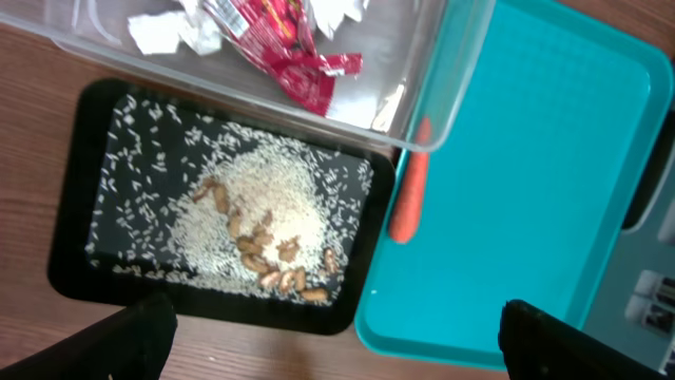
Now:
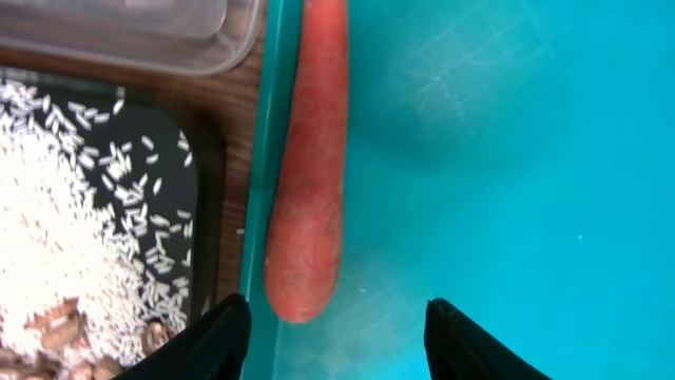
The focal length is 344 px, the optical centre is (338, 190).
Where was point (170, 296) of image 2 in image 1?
[337, 236]
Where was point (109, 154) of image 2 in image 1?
[328, 172]
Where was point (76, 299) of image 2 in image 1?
[299, 235]
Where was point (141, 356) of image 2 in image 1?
[316, 267]
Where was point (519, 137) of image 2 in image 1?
[475, 179]
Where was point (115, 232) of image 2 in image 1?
[321, 206]
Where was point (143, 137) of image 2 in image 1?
[343, 167]
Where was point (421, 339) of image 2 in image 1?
[436, 257]
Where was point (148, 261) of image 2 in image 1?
[332, 220]
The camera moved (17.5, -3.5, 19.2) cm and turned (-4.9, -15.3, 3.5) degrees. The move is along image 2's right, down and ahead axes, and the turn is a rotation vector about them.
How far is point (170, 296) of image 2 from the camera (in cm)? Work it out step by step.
Match in image 1: (337, 236)
Lens distortion: small
Corrected for the turn = (337, 236) rotated by (4.9, 15.3, -3.5) degrees = (433, 204)
Shift in x = 433 - 170 = 263 px
Pixels from centre = 433 - 338 = 95 px
Depth = (focal length · move right - pixels from centre · move ahead) / shift = (344 · 17.5 - 95 · 19.2) / 263 = (6020 - 1824) / 263 = 4196 / 263 = 16.0 cm
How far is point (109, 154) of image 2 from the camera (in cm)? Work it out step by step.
Match in image 1: (328, 172)
Lens distortion: small
Corrected for the turn = (328, 172) rotated by (4.9, 15.3, -3.5) degrees = (420, 139)
Shift in x = 420 - 109 = 311 px
Pixels from centre = 420 - 338 = 82 px
Depth = (focal length · move right - pixels from centre · move ahead) / shift = (344 · 17.5 - 82 · 19.2) / 311 = (6020 - 1574.4) / 311 = 4445.6 / 311 = 14.3 cm
